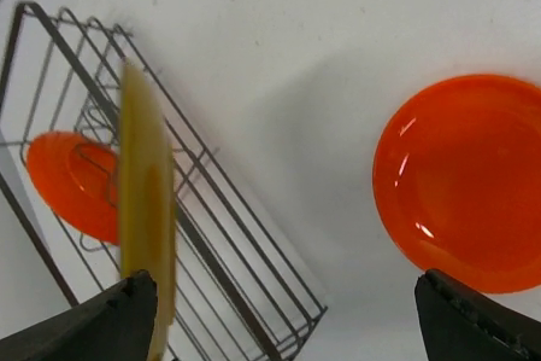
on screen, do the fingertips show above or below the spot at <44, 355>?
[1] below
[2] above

[2] above

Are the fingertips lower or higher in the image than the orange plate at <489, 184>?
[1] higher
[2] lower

[2] lower

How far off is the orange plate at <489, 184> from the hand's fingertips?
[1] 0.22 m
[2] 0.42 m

[1] 0.22 m

